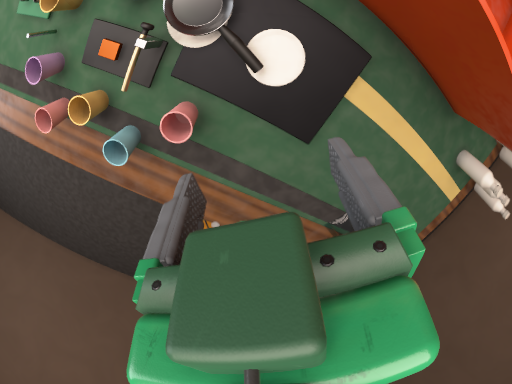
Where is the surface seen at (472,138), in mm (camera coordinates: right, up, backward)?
(683, 169, -472)

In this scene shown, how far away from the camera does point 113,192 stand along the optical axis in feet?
4.802

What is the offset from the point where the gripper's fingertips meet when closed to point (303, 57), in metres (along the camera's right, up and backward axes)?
(0.082, 0.232, -0.203)

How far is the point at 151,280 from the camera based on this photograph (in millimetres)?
76

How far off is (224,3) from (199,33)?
7.0cm

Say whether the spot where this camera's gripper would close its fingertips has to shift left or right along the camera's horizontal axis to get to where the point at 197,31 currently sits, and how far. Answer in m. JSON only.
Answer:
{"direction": "left", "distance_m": 0.102}

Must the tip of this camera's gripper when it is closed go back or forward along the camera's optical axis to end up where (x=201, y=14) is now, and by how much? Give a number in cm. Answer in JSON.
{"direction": "forward", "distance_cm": 13.8}

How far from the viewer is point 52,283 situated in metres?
1.521

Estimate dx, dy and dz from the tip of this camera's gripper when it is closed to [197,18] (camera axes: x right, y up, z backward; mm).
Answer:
(-104, 280, -141)

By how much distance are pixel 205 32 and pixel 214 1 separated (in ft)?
0.205

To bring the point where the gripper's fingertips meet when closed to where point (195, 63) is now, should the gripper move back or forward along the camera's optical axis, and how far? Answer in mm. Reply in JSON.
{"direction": "forward", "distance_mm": 203}

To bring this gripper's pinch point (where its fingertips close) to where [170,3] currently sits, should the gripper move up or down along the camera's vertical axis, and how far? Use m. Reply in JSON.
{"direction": "up", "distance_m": 0.287}

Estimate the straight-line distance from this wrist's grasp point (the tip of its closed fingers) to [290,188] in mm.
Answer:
406

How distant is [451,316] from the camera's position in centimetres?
139.1

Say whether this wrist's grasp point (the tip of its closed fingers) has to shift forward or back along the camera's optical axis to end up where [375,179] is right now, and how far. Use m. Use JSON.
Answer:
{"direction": "back", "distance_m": 0.057}

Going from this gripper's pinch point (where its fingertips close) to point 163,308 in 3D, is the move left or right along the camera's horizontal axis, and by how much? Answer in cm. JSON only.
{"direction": "left", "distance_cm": 3.6}

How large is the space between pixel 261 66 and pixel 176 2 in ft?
0.620

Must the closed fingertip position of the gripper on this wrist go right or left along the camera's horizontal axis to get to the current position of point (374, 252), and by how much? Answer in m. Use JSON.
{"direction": "right", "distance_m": 0.032}

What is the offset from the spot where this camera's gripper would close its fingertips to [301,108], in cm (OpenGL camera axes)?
(8.6, 15.2, -26.8)

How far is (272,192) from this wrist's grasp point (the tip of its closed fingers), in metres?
0.405
